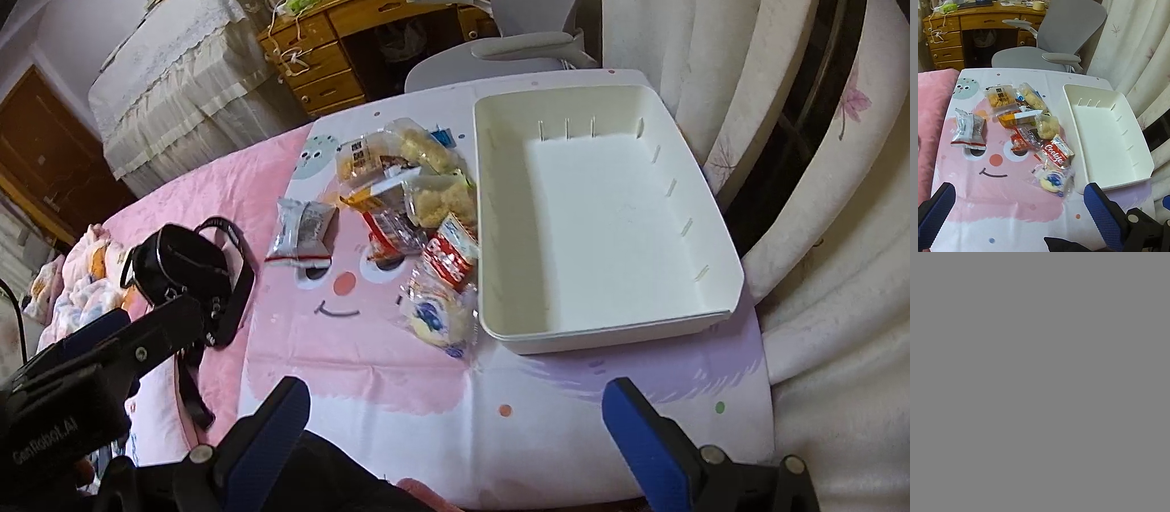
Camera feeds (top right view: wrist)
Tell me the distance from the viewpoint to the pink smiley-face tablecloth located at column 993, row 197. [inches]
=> 13.1
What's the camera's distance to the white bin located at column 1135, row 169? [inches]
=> 17.7
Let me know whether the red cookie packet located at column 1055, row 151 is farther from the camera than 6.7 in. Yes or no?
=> Yes
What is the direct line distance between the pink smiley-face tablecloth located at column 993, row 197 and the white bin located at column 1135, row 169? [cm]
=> 44.0
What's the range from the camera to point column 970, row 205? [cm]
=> 30.7
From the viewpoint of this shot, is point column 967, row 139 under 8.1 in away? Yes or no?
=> No
